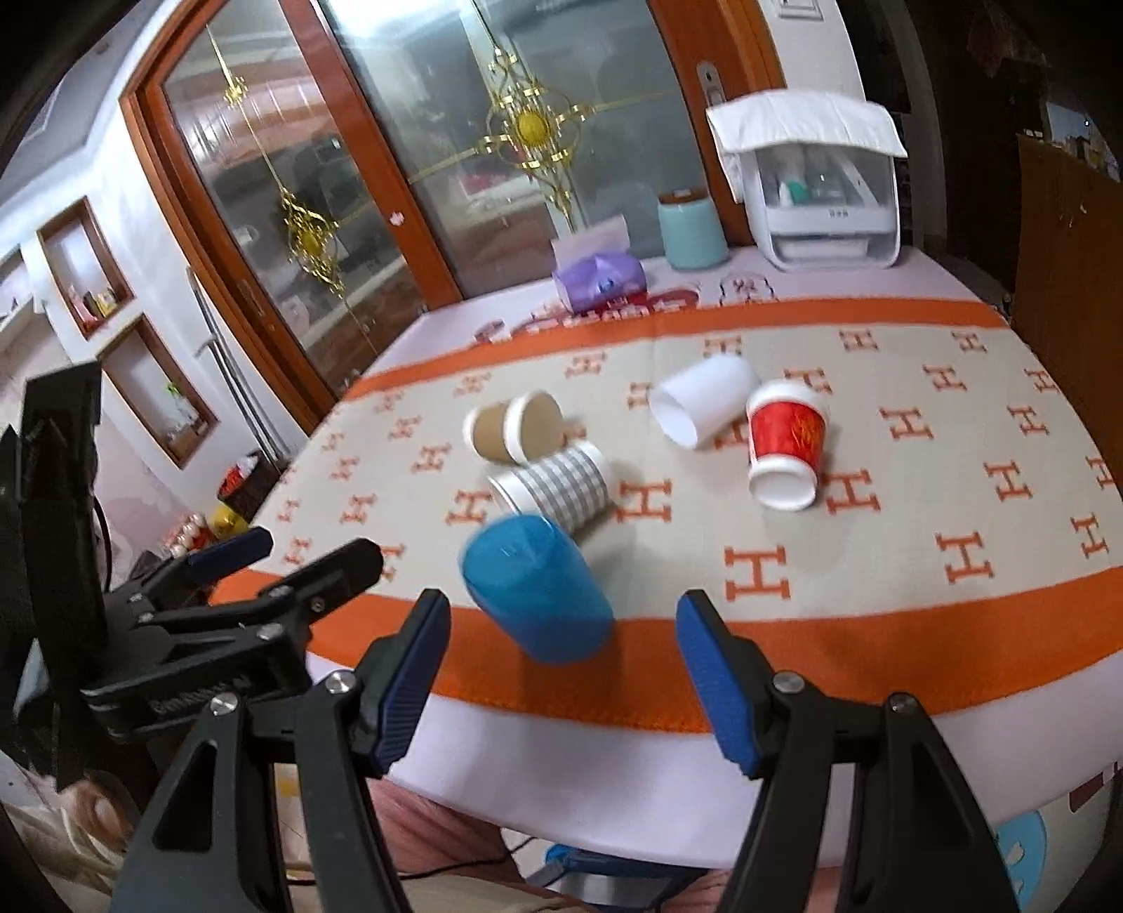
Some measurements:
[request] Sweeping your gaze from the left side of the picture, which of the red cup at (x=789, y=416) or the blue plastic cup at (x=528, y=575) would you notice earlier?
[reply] the blue plastic cup
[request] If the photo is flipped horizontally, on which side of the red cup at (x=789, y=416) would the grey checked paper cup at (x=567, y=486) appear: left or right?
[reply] right
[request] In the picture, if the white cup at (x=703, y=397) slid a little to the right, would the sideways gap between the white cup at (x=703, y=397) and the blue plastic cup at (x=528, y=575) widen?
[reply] yes
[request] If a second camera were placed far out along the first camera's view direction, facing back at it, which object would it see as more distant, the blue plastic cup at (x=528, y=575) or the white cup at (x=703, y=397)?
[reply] the blue plastic cup
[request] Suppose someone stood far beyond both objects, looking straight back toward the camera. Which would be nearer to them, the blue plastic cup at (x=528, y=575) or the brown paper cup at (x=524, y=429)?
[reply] the brown paper cup
